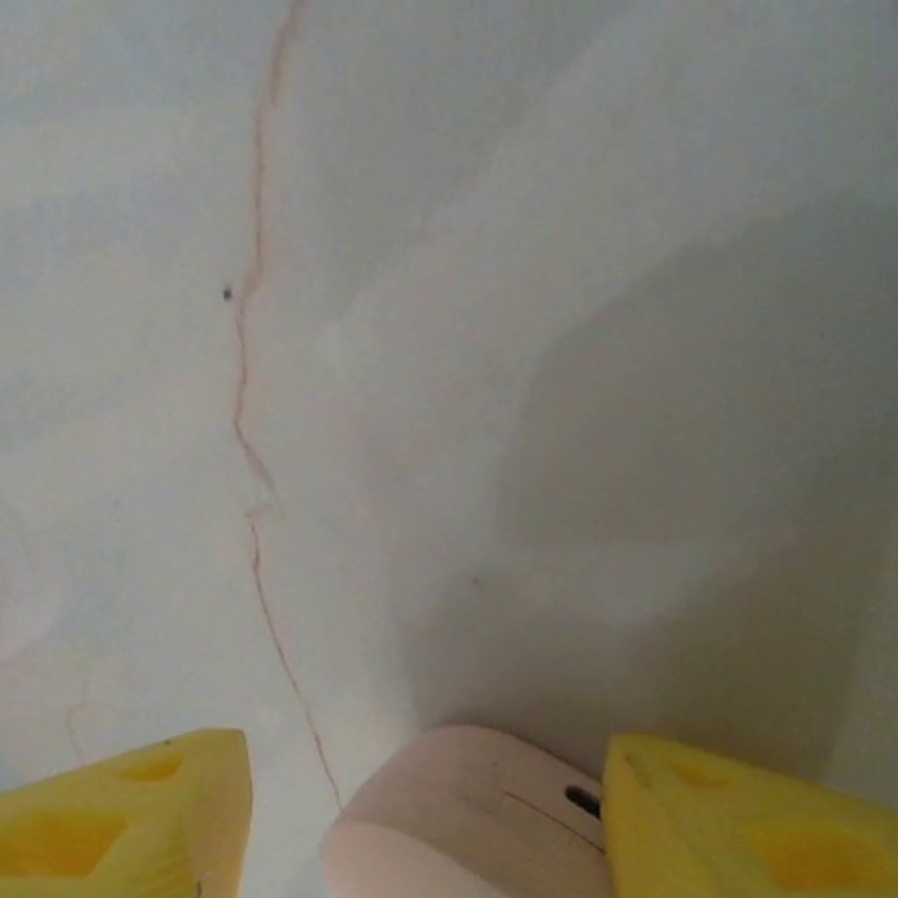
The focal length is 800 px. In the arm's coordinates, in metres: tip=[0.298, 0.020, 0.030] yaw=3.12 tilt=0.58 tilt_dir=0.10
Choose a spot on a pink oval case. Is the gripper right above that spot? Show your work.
Pink oval case: at (481, 848)
Spot straight below the gripper: (438, 753)
Error right in the image ≈ 0.009 m
Error up in the image ≈ -0.003 m
Image right, in the arm's axes = (cos(yaw), sin(yaw)) = (cos(3.12), sin(3.12)) = (-1.000, 0.022)
Image up, in the arm's axes = (-sin(yaw), cos(yaw)) = (-0.022, -1.000)
Move = error right × image right + error up × image up = 0.009 × (-1.000, 0.022) + (-0.003) × (-0.022, -1.000) = (-0.009, 0.003) m
New position = tip + move = (0.298, 0.020) + (-0.009, 0.003) = (0.289, 0.023) m
Distance to move = √((-0.009)² + 0.003²) = 0.009 m
Lined up (within 0.02 m)? 0.009 < 0.02, so yes
